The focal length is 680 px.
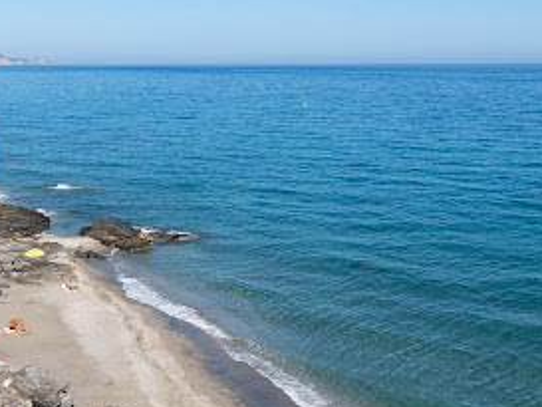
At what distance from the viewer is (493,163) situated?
63.3m

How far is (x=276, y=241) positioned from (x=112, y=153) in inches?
1588

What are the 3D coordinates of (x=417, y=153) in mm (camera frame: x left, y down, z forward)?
(-15776, -5280, 71355)

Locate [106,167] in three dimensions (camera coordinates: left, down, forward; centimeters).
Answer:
(1665, -381, 7310)

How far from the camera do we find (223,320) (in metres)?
36.0

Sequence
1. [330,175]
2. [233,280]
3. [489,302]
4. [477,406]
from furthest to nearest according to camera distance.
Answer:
[330,175] > [233,280] > [489,302] > [477,406]

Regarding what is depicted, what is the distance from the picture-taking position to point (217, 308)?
123 feet

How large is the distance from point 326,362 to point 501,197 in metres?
26.5

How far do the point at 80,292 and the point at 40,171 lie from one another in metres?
37.7

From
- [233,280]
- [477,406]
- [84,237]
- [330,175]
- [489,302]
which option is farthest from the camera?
[330,175]

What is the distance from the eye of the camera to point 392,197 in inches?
2114

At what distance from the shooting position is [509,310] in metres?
32.6

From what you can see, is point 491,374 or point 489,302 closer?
point 491,374

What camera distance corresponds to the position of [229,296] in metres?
38.7

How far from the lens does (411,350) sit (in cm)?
3040

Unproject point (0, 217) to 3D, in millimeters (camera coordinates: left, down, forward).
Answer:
(19119, 868, 52277)

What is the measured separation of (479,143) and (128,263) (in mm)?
45577

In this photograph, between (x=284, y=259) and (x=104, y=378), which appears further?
(x=284, y=259)

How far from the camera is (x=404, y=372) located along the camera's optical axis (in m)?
28.8

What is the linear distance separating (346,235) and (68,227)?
68.8 ft

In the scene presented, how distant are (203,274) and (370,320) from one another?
12.4 meters

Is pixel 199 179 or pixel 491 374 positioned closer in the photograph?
pixel 491 374

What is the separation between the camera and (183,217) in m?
53.6
